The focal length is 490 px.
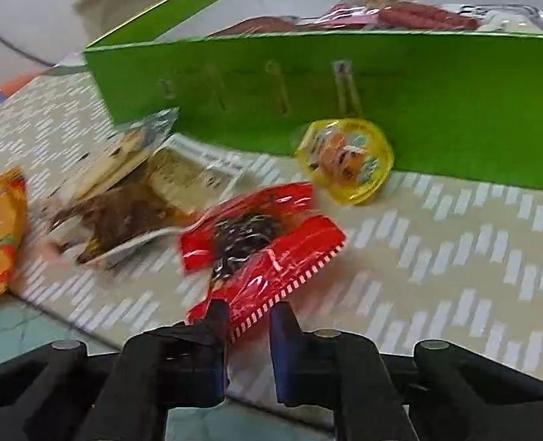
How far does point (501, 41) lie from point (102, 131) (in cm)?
28.6

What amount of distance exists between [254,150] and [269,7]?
0.231m

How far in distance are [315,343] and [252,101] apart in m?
0.164

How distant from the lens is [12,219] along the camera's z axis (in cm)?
24.1

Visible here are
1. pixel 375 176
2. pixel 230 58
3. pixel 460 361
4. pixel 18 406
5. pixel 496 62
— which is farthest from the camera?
pixel 230 58

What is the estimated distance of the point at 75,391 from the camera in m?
0.079

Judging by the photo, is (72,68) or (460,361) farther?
(72,68)

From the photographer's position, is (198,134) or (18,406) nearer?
(18,406)

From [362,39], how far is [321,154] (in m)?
0.055

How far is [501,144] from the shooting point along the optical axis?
18.1 centimetres

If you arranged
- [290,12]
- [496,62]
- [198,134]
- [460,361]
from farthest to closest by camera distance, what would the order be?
1. [290,12]
2. [198,134]
3. [496,62]
4. [460,361]

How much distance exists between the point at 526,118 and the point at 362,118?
0.238 feet

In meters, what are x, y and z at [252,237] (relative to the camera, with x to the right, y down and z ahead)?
(-0.007, 0.006, 0.167)

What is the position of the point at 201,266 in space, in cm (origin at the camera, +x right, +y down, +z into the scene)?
(-2.8, 1.9, 19.5)

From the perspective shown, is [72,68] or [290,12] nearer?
[290,12]

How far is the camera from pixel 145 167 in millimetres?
250

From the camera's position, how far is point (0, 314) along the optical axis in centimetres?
21.3

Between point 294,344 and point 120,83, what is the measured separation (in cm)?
23.6

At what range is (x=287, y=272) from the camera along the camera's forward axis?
148 millimetres

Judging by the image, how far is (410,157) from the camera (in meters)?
0.211

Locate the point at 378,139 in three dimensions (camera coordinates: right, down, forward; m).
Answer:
(0.046, -0.034, 0.203)

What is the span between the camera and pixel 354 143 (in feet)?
0.681

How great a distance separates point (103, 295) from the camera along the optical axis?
20.8 cm
